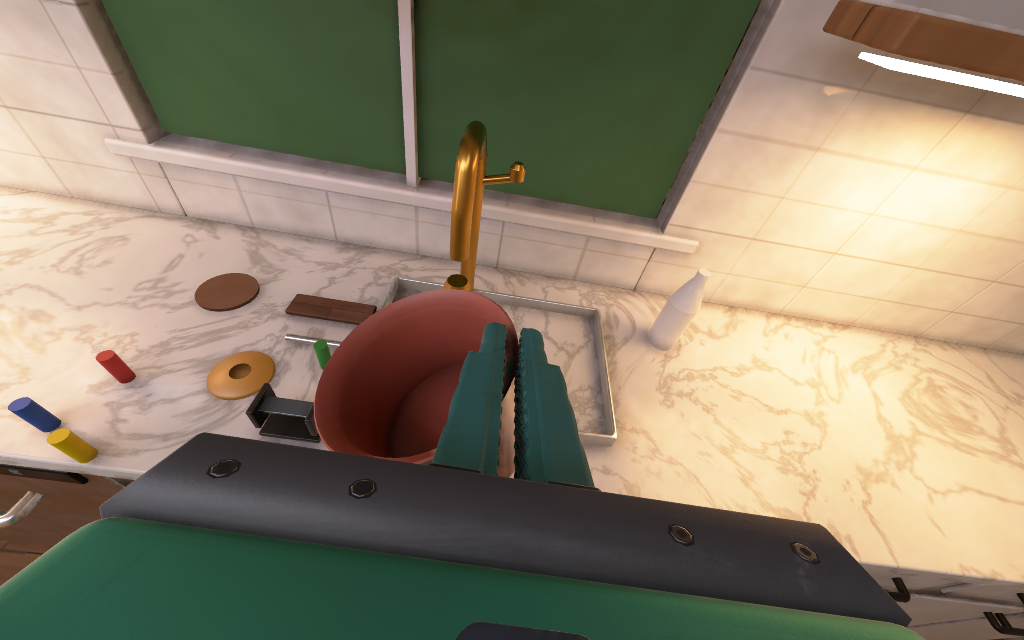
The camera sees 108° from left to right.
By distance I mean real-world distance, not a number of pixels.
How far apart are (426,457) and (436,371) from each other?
12.8 cm

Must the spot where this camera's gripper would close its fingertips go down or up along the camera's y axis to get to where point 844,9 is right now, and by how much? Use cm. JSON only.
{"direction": "up", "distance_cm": 46.0}

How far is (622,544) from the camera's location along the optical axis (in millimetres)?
65

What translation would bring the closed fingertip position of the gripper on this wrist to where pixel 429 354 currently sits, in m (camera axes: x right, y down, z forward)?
(-0.060, 0.011, 0.068)

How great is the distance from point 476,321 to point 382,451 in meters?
0.105

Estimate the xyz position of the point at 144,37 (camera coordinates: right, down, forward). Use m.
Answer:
(-0.731, -0.562, 0.746)

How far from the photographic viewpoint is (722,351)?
0.956 metres

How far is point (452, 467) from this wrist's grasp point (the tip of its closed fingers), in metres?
0.121

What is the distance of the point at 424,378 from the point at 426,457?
12.6 centimetres

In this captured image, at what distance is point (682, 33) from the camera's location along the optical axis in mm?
685

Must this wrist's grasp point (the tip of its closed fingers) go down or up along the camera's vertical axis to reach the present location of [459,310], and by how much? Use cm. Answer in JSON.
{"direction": "up", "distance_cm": 2.0}

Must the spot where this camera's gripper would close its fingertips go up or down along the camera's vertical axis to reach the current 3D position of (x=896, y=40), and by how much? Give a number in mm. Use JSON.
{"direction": "up", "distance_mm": 353}

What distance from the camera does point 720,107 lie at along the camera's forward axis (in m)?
0.758

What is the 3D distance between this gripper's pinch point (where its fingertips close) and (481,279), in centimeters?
81.3

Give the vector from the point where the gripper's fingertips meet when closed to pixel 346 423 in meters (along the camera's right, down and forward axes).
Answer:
(-0.092, 0.044, 0.003)

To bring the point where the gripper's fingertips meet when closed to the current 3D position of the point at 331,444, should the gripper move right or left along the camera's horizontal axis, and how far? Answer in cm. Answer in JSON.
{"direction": "left", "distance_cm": 8.7}

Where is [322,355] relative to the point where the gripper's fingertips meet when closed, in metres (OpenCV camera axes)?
(-0.358, 0.053, 0.503)

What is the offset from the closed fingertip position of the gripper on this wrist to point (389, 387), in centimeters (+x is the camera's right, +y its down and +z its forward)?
(-8.5, 3.3, 5.6)

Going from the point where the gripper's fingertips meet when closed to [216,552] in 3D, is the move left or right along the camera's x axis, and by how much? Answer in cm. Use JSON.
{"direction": "left", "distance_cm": 3.9}

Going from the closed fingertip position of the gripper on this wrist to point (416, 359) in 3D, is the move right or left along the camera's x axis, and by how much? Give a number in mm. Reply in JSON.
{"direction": "left", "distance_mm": 69}
